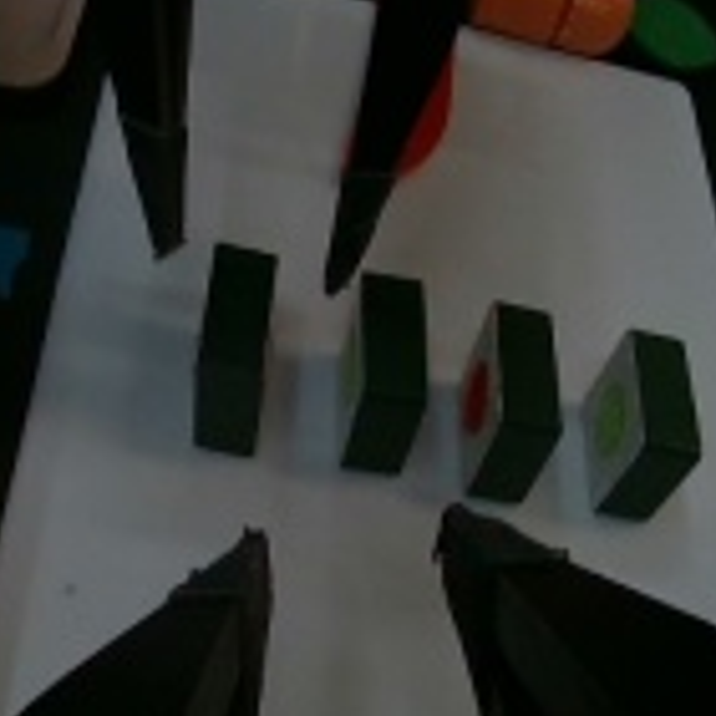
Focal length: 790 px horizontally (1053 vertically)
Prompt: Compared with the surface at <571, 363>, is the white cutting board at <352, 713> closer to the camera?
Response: yes

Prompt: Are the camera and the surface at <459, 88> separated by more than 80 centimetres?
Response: no

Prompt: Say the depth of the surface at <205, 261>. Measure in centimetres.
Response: approximately 28.7 centimetres

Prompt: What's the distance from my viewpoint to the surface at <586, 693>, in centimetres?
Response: approximately 8.4 centimetres

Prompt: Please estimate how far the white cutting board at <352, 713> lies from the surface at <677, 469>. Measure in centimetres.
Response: approximately 11.7 centimetres

